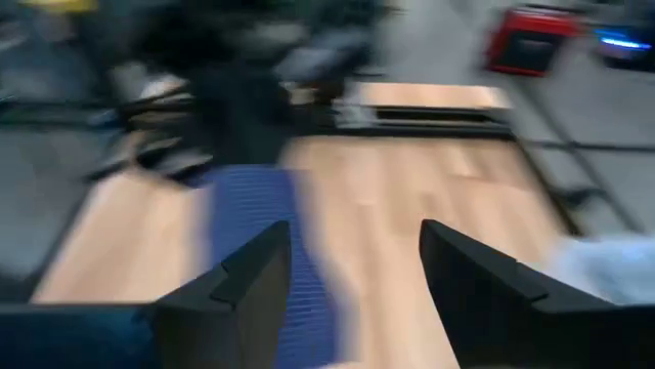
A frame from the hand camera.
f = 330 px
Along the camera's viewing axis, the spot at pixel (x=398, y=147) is 0.613 meters out.
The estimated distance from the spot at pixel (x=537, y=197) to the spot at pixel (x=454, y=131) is 0.182 meters.
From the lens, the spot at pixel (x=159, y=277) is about 0.421 meters away.
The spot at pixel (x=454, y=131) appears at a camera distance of 0.634 meters.
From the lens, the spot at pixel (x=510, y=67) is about 2.332 meters away.
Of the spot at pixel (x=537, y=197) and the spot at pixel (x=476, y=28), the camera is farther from the spot at pixel (x=476, y=28).
